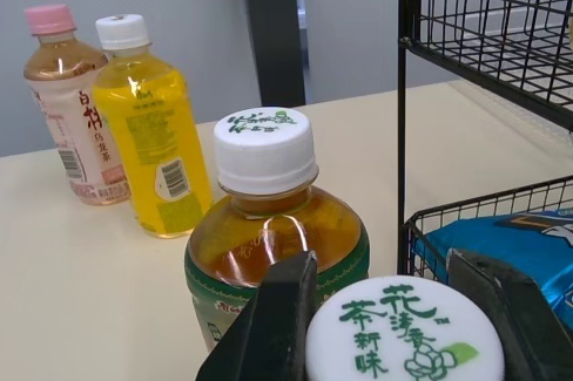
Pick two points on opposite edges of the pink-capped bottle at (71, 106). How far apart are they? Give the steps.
Physical span ≈ 15.3 cm
Edge pixels: (55, 5), (88, 203)
Span in pixels = √((88 - 55)² + (203 - 5)²) = 201 px
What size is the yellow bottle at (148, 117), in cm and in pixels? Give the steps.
Physical span ≈ 15.4 cm
Edge pixels: (119, 15), (182, 236)
Span in pixels = √((182 - 119)² + (236 - 15)²) = 230 px
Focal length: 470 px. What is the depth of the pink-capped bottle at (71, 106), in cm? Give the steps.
Depth = focal length · physical span / span in pixels = 470 · 15.3 / 201 = 35.8 cm
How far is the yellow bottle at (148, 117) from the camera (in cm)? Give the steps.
Depth = focal length · physical span / span in pixels = 470 · 15.4 / 230 = 31.5 cm
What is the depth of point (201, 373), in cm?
6.4
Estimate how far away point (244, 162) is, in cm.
12.7
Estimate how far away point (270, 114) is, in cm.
14.0
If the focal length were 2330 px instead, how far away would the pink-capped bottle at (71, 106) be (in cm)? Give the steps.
Depth = focal length · physical span / span in pixels = 2330 · 15.3 / 201 = 177.4 cm
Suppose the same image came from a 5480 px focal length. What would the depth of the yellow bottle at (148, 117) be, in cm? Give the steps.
Depth = focal length · physical span / span in pixels = 5480 · 15.4 / 230 = 366.9 cm
